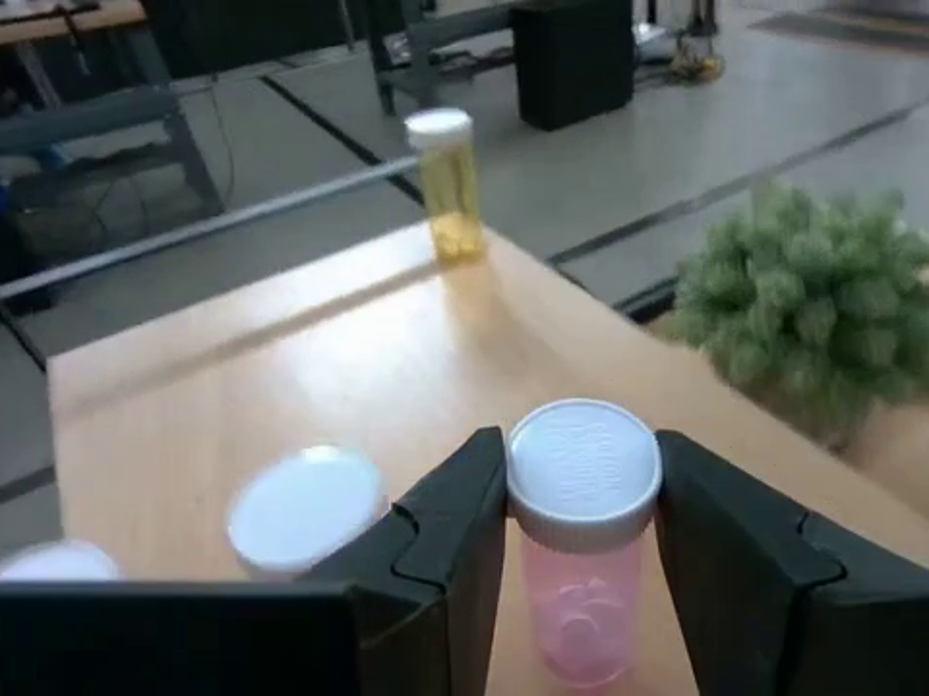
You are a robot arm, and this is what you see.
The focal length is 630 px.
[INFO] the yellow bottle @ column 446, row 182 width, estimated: 0.023 meters.
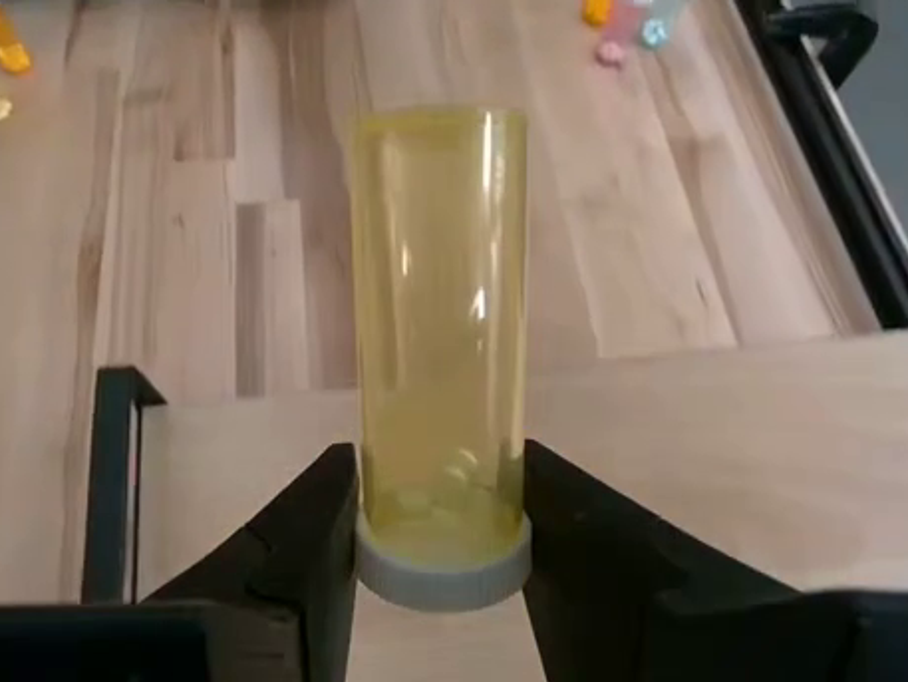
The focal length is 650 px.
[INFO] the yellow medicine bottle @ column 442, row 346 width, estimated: 0.024 meters.
